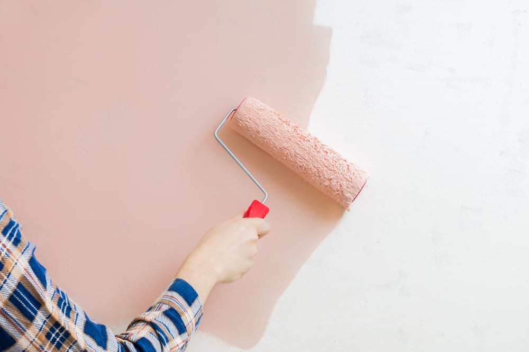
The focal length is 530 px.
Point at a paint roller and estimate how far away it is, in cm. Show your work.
Pixel: (293, 153)
Edges: (226, 114), (358, 192)
Size in pixels = sqrt((358 - 226)^2 + (192 - 114)^2) = 153 px
Actual size ≈ 25.0 cm
Depth = focal length * actual size / size in pixels = 530 * 25.0 / 153 = 86.6 cm
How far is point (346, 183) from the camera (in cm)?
85.8
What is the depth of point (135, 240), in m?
0.919
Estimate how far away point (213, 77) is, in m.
0.945
